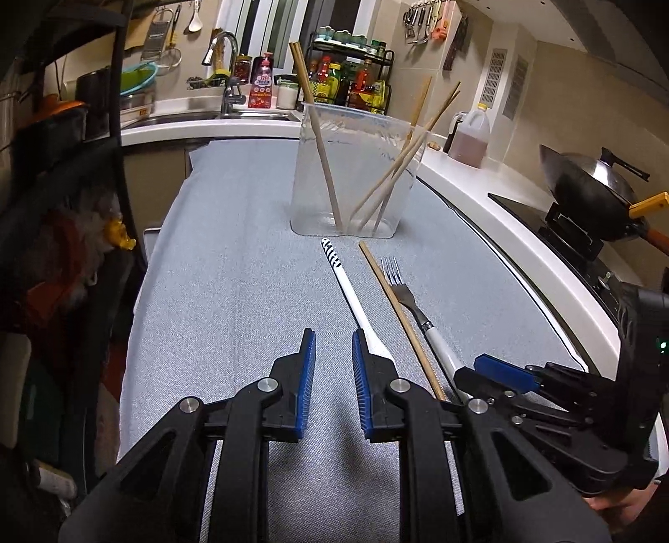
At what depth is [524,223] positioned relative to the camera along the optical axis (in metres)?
0.402

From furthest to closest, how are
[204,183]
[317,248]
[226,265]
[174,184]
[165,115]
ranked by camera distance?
[165,115], [174,184], [204,183], [317,248], [226,265]

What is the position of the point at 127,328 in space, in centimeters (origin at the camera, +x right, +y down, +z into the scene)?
(-62.2, 17.1, 57.0)

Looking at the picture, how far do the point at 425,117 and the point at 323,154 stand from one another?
2.689ft

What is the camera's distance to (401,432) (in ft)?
0.212

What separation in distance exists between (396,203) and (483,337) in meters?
0.196

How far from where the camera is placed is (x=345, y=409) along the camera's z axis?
15.7cm

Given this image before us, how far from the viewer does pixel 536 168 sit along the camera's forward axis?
0.709m

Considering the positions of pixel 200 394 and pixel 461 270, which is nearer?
pixel 200 394

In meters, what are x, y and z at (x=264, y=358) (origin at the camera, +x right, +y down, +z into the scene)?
(-0.051, 0.064, 0.175)

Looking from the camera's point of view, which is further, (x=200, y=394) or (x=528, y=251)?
(x=528, y=251)

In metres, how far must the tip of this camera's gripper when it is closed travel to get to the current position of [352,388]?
0.065

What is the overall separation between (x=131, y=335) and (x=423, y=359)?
0.246m

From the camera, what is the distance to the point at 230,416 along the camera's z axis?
6.1 cm

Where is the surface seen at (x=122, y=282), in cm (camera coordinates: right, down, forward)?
(-62.6, 3.2, 56.5)

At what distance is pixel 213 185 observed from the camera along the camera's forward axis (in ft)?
1.244

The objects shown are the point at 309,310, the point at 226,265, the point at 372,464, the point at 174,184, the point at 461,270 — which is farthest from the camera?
the point at 174,184

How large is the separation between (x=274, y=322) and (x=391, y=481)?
0.150 m

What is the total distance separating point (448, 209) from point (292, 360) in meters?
0.479

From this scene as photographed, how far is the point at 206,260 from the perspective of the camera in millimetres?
241

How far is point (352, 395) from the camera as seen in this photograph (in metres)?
0.167

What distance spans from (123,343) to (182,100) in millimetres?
1079

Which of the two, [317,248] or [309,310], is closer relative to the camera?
[309,310]

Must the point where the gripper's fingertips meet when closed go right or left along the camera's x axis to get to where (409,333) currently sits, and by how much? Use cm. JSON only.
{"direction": "right", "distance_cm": 6.7}

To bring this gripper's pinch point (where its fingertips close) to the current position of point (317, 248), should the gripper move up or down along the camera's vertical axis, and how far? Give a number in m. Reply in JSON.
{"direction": "up", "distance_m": 0.061}

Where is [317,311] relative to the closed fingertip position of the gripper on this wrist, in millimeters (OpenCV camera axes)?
(-15, 0, 90)

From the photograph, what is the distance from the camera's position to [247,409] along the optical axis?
0.213ft
